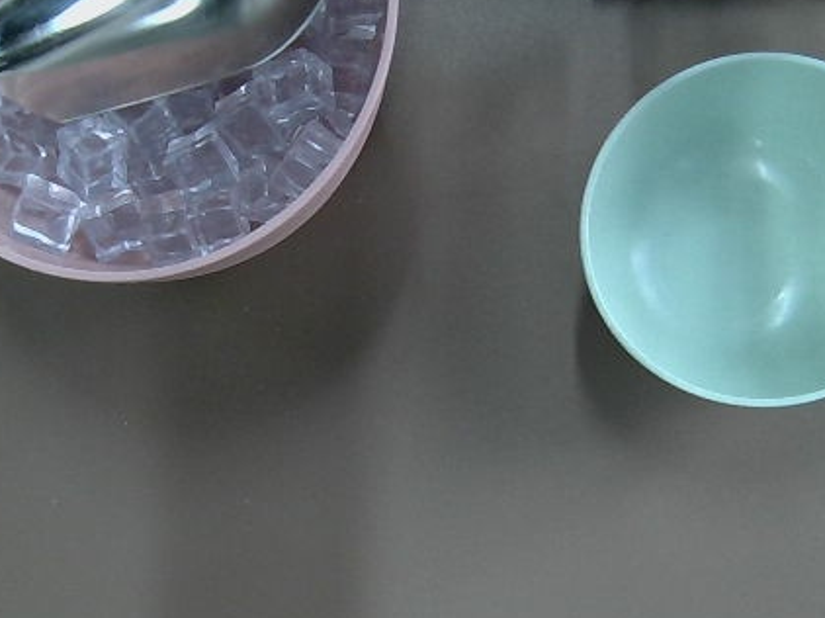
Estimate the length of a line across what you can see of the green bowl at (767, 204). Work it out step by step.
Real size ≈ 13.7 cm
Edges: (764, 53), (764, 405)
Size in pixels = 405 - 53 = 352 px
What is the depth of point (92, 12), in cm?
32.7
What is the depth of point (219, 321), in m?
0.418
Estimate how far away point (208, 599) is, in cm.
41.3
